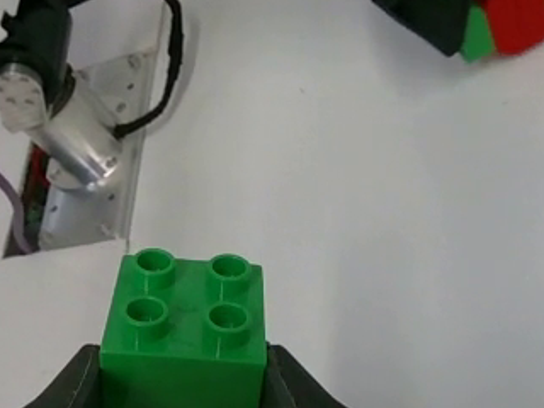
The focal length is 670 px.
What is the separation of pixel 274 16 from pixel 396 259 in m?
0.269

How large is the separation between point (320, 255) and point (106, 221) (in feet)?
0.613

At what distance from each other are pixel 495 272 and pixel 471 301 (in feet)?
0.074

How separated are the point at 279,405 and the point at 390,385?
309mm

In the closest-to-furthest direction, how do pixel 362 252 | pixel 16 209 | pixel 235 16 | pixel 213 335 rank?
pixel 213 335, pixel 362 252, pixel 16 209, pixel 235 16

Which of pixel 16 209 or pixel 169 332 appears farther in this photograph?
pixel 16 209

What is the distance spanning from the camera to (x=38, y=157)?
2.046ft

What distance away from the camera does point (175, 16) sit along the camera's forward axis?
2.007 feet

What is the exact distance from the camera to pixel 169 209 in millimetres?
535

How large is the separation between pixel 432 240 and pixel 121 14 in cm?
41.1

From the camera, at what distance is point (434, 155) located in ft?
1.552

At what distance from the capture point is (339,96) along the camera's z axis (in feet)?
1.741

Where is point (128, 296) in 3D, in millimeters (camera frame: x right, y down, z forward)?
(-30, 19, 135)

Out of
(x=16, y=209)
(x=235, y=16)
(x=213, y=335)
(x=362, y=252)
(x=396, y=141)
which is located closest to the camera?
(x=213, y=335)

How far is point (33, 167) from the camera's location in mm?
621

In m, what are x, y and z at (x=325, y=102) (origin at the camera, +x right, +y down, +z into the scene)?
(0.040, -0.077, 0.533)

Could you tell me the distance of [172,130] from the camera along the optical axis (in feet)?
1.903

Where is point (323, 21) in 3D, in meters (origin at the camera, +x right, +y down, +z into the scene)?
(0.041, -0.150, 0.580)

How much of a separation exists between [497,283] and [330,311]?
4.00 inches

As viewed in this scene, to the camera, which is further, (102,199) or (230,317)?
(102,199)

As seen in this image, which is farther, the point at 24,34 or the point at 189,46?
the point at 189,46

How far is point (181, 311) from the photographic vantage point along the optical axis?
0.437 feet

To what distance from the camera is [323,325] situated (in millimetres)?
435
